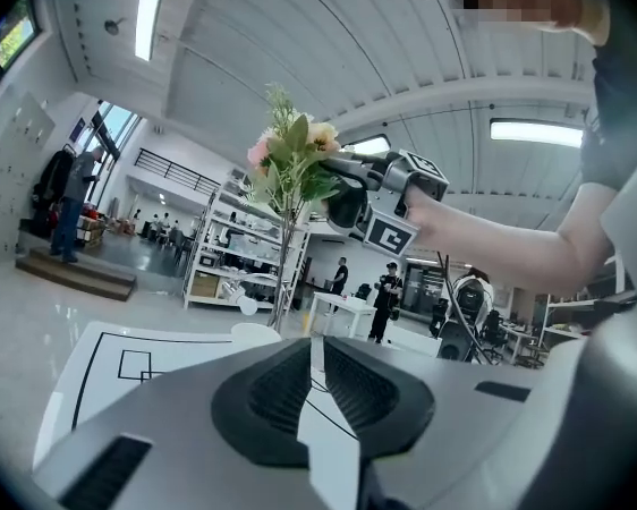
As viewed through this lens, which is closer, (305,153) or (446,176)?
(305,153)

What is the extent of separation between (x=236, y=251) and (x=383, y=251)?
2864 mm

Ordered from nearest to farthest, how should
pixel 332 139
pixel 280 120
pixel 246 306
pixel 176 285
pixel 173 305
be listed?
1. pixel 280 120
2. pixel 332 139
3. pixel 246 306
4. pixel 173 305
5. pixel 176 285

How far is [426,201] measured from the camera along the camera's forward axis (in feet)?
0.615

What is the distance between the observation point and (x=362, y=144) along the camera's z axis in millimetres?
1613

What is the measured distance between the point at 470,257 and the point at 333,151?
0.751 ft

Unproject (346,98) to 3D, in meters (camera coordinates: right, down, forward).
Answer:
(0.300, -1.659, 1.402)

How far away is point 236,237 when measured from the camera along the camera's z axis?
8.870ft

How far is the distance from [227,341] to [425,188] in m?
0.633

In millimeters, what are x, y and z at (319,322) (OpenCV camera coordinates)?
(12, 1250, 3044)

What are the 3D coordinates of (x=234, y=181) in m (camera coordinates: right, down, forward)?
(-1.384, -1.198, 2.492)

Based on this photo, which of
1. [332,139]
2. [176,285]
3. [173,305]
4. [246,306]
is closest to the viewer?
[332,139]

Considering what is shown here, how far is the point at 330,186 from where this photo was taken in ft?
0.717

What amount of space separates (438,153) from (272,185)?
2478mm

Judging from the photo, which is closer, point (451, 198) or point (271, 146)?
point (271, 146)

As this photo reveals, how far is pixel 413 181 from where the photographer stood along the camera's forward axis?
0.197 meters

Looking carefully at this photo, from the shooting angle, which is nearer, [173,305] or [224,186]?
[173,305]

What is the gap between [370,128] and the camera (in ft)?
5.699

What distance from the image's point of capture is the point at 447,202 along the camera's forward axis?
246.1cm

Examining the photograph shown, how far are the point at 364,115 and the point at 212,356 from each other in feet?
7.194

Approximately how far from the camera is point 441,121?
1.279 meters

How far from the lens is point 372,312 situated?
2290 mm

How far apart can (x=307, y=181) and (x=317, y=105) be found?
6.929 feet
